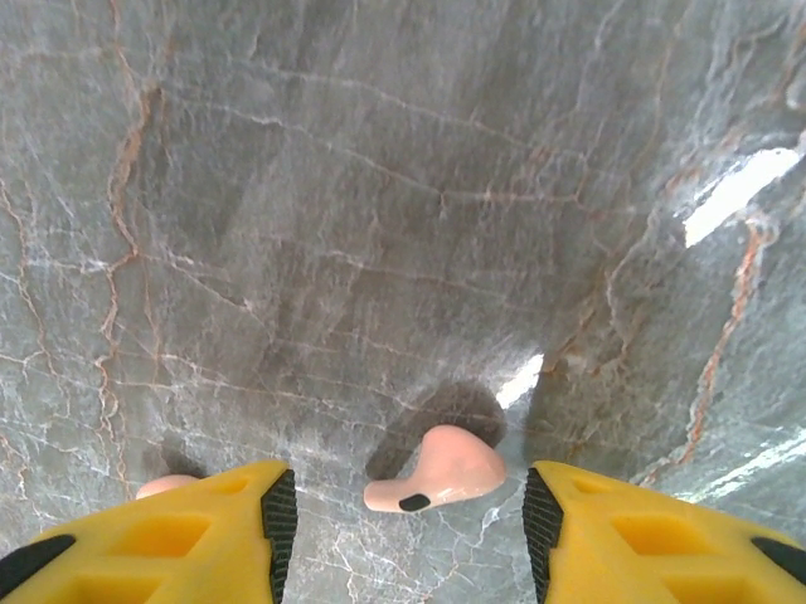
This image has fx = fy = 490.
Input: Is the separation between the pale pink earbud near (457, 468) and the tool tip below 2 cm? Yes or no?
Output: yes
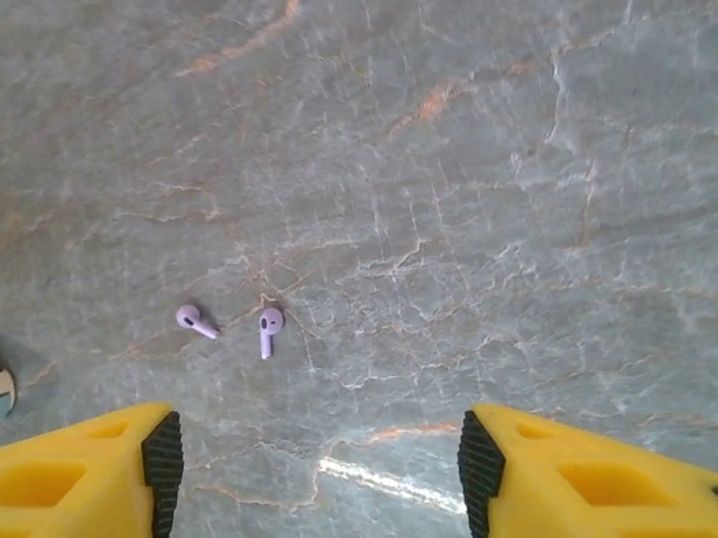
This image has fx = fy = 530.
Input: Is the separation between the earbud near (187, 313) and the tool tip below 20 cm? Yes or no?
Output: no
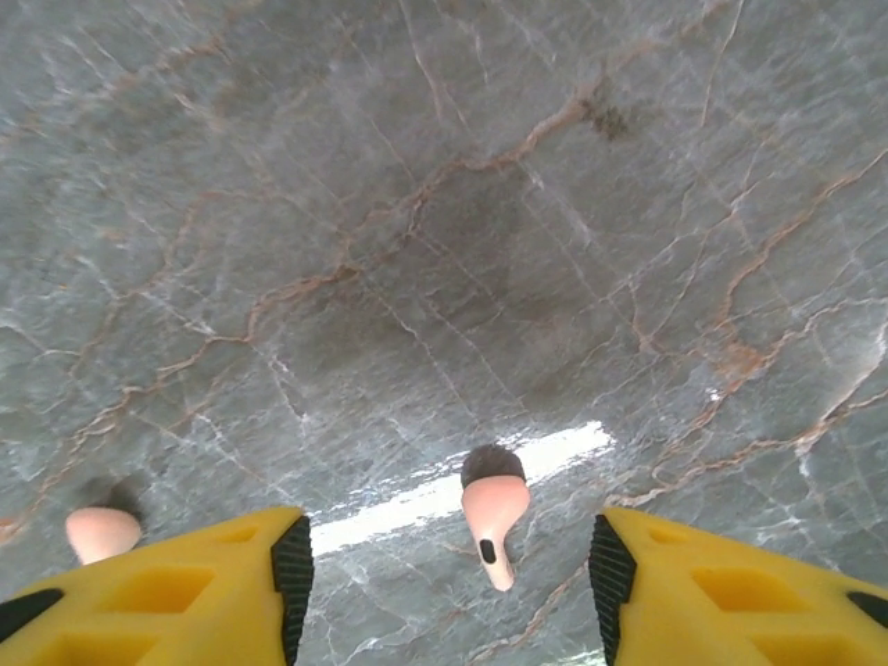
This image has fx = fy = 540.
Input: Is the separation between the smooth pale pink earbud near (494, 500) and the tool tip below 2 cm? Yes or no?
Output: no
